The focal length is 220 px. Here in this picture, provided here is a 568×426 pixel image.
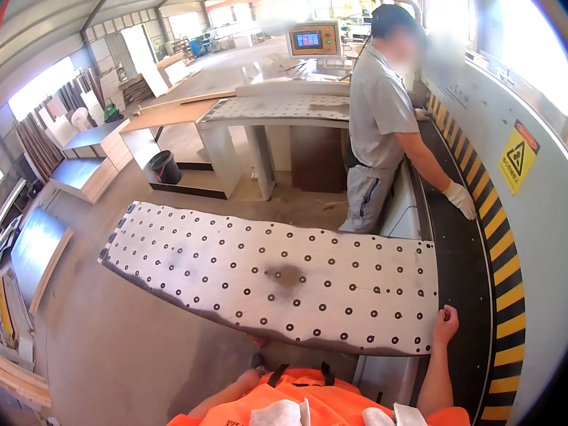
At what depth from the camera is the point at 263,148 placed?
184.8cm

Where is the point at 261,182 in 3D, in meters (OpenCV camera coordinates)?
(-0.201, -0.267, 1.921)

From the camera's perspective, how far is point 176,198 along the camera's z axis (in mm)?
2298

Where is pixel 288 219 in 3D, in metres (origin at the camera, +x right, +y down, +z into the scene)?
(0.042, 0.059, 2.013)

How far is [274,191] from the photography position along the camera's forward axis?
7.218 ft

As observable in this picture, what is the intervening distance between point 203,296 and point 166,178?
2153 millimetres

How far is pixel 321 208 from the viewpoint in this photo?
2.084 m

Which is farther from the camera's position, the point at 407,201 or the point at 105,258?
the point at 407,201

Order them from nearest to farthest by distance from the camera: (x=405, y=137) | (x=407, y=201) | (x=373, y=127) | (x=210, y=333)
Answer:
(x=405, y=137)
(x=373, y=127)
(x=407, y=201)
(x=210, y=333)

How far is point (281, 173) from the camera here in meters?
2.183

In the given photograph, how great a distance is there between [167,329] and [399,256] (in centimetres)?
185.2

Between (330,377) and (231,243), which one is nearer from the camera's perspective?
(330,377)

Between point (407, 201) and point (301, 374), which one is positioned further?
point (407, 201)

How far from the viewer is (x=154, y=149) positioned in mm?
2349

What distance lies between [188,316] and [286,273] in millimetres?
1346

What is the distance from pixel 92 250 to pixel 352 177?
275.8 centimetres

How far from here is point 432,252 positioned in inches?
24.86

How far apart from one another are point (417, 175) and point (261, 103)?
1.188 meters

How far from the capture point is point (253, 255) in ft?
2.342

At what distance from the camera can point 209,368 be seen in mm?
1250

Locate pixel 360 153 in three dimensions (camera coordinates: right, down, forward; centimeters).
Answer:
(38.0, -29.2, 100.5)

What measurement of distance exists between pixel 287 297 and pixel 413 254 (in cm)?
44.2

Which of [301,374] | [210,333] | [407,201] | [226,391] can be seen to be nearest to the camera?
[226,391]
